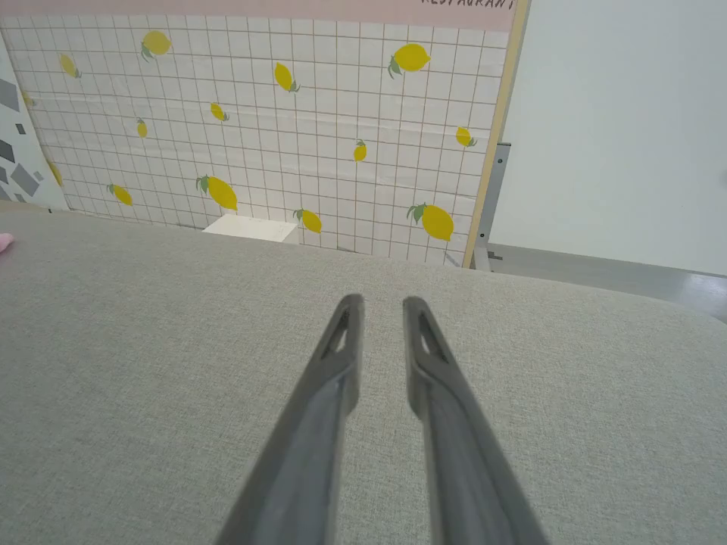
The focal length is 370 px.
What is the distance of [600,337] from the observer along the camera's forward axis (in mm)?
352

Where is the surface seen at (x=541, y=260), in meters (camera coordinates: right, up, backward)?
(0.536, 0.035, -1.112)

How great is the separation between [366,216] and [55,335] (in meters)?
0.727

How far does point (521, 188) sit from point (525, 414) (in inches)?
34.06

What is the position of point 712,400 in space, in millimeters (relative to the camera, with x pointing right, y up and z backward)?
(289, -106, -296)

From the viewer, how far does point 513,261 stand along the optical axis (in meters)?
1.123

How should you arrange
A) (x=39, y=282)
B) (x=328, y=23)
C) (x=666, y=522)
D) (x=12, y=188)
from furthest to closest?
(x=12, y=188)
(x=328, y=23)
(x=39, y=282)
(x=666, y=522)

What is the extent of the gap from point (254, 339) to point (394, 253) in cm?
69.0

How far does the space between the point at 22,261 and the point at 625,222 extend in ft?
4.050

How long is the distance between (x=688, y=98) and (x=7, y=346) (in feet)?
4.054

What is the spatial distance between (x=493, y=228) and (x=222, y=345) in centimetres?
93.8

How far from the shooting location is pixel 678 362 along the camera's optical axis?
13.02 inches

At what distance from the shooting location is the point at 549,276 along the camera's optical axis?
3.636 feet

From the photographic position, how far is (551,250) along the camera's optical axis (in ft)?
3.535

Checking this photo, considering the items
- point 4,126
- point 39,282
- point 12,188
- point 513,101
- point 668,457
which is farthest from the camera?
point 12,188

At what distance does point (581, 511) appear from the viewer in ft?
0.707

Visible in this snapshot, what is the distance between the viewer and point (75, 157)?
3.538 feet

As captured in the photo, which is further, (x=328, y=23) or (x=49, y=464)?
(x=328, y=23)

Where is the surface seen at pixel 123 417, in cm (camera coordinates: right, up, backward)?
(-16.3, -9.9, -25.4)

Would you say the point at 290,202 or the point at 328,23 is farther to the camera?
the point at 290,202

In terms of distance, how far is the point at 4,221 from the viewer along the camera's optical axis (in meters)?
0.526

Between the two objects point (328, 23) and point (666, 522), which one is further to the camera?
point (328, 23)

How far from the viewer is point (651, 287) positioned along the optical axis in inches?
41.29
